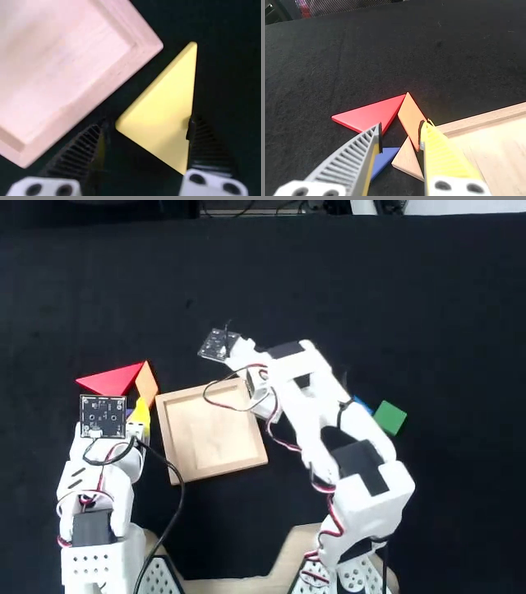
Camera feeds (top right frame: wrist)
### Is the wood-coloured triangle located at x=407, y=161 nearer the camera than the red triangle located at x=371, y=114 is?
yes

### Measure the straight-line distance from the orange parallelogram located at x=410, y=116 to the red triangle located at x=371, y=114. Reply in plain English.
It's about 4.3 cm.

### what depth is the orange parallelogram located at x=410, y=116 at
Reply in plain English.
Estimated at 20.5 cm.

